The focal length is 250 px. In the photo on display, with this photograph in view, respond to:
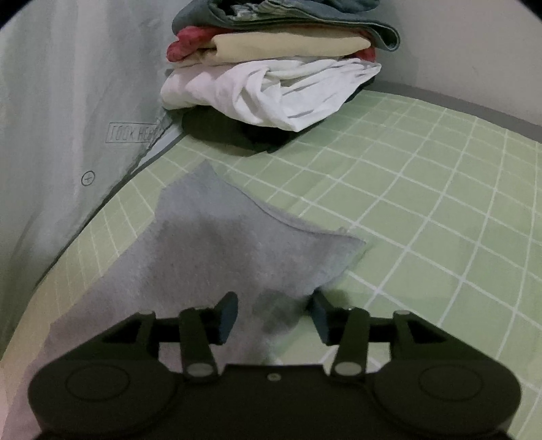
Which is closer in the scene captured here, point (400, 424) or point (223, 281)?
point (400, 424)

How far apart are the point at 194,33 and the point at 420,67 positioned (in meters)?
0.299

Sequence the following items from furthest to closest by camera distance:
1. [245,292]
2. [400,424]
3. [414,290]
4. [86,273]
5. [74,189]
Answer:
[74,189], [86,273], [245,292], [414,290], [400,424]

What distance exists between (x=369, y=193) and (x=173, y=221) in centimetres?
19.5

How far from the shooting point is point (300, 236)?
0.191m

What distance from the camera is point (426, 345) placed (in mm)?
60

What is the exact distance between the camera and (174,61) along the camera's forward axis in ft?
0.855

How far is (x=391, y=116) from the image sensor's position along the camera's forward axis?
261 millimetres

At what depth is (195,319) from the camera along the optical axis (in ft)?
0.275

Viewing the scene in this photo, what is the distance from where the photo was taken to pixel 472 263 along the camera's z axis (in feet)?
0.433

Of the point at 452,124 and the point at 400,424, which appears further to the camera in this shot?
the point at 452,124

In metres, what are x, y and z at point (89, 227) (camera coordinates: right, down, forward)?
(-0.321, -0.012, 0.346)

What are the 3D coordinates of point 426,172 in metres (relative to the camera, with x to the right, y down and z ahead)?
(0.133, -0.056, 0.193)

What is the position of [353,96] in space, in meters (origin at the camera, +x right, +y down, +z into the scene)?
(0.111, -0.201, 0.315)

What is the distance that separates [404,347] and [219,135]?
34.0 centimetres

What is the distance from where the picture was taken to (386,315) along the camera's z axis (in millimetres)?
137

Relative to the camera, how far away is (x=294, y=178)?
0.242 m

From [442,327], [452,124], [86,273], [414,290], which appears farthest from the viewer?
[86,273]

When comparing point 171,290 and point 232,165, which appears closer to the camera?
point 171,290

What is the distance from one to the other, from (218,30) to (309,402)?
25.4 centimetres

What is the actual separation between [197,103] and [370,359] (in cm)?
30.5

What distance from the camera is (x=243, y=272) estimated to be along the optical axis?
0.184 meters

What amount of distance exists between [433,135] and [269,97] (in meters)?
0.176
